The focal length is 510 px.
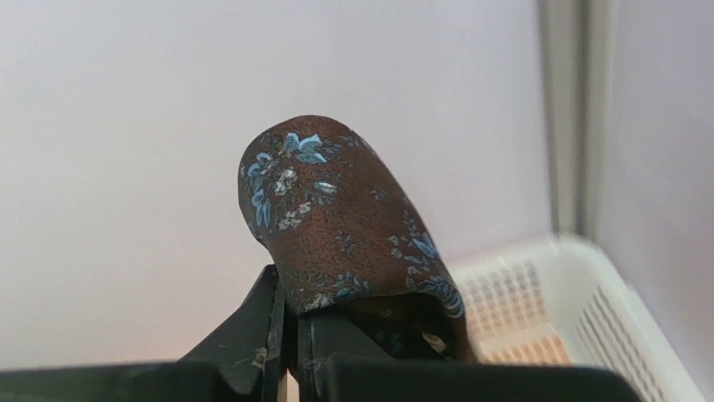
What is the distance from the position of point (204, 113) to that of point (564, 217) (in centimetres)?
36.3

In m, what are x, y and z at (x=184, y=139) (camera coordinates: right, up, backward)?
(-0.134, 0.048, -0.382)

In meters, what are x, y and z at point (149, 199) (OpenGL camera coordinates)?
(-0.174, 0.001, -0.407)

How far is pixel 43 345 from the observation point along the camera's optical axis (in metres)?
0.49

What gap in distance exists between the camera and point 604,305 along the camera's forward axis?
499 mm

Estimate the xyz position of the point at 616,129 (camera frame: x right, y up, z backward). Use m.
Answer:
(0.206, 0.057, -0.435)

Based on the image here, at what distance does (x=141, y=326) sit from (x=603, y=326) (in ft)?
1.49

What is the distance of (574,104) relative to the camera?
17.43 inches

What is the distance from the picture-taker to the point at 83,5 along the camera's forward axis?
1.002 feet

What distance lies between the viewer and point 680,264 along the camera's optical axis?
431 mm

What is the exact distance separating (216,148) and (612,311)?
15.32 inches

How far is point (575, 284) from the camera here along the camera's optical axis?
52.0 centimetres

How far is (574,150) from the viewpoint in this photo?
47.2 centimetres

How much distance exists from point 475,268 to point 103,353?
0.41 meters

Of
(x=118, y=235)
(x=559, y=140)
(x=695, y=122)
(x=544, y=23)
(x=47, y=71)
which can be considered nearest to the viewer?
(x=47, y=71)

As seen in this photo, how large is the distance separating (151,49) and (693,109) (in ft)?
1.19

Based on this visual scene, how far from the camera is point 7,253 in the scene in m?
0.40

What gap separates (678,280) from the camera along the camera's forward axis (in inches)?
17.32

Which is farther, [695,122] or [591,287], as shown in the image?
[591,287]

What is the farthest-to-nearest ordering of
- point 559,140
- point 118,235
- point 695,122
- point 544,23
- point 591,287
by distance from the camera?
point 591,287 → point 559,140 → point 118,235 → point 544,23 → point 695,122

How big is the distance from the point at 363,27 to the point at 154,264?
0.28 m

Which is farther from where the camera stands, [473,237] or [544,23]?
[473,237]

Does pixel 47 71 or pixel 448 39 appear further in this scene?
pixel 448 39
